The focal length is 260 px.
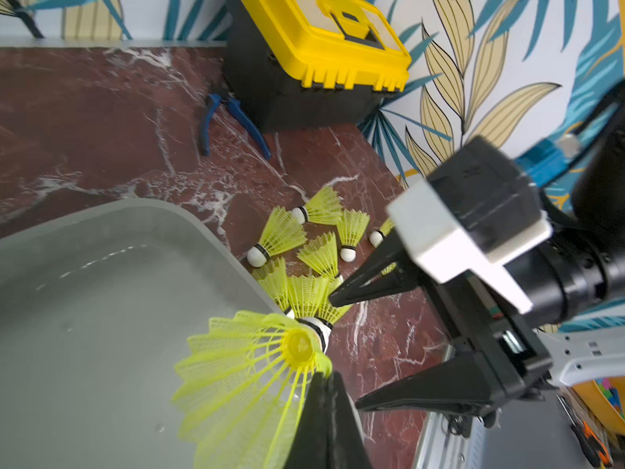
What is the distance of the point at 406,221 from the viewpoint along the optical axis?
4.23 inches

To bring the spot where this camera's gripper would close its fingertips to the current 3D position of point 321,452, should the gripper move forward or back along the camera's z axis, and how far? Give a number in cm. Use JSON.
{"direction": "back", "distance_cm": 3.4}

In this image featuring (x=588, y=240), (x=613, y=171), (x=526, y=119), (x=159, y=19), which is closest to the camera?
(x=613, y=171)

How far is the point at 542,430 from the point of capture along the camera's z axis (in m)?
0.546

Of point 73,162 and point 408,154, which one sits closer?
point 73,162

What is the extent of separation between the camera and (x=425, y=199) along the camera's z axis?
4.12 inches

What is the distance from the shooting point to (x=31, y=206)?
0.268 meters

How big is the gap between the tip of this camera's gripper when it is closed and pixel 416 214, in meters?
0.069

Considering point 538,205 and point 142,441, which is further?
point 142,441

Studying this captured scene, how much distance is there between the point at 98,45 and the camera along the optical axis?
382 millimetres

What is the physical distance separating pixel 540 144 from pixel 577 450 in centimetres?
88.0

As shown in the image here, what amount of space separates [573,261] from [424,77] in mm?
578

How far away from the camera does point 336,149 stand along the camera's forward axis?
1.916ft

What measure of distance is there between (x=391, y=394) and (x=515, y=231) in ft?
0.352

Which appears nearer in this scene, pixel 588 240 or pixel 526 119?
pixel 588 240

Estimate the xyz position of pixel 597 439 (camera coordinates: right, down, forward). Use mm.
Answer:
(730, 491, 634)

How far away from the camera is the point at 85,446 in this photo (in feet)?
0.724

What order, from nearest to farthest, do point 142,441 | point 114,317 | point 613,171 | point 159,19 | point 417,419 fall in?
point 613,171 → point 142,441 → point 114,317 → point 417,419 → point 159,19

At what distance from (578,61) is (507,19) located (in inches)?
5.61

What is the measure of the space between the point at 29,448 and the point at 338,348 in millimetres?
304

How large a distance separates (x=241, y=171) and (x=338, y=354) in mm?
299

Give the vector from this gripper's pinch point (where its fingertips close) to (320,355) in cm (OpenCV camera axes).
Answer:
(-0.1, 0.4, 3.1)

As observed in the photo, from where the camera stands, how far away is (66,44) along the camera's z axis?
14.28 inches

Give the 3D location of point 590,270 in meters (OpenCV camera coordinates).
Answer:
(0.160, 0.019, 0.142)

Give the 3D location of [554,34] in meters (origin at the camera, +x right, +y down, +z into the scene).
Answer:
(0.434, -0.335, 0.446)

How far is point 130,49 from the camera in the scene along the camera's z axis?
0.405m

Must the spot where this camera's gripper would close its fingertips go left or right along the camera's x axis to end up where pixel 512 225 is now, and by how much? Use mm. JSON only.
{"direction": "right", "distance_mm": 69}
